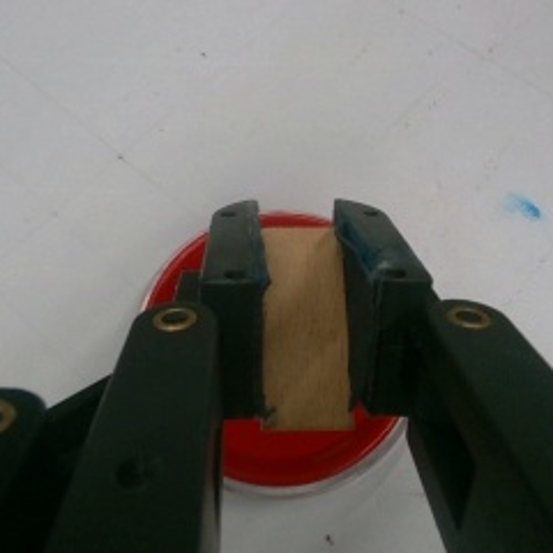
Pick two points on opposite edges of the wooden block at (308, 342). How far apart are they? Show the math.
Actual size ≈ 3.9 cm
Edges: (308, 229), (308, 429)
Size in pixels = 429 - 229 = 200 px
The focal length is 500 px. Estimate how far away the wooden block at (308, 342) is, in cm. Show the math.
Distance = focal length × actual size / size in pixels = 500 × 3.9 / 200 = 9.8 cm
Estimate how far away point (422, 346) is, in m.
0.08
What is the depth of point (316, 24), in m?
0.20
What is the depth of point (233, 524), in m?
0.13
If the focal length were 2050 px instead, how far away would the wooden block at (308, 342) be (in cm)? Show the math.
Distance = focal length × actual size / size in pixels = 2050 × 3.9 / 200 = 40.0 cm
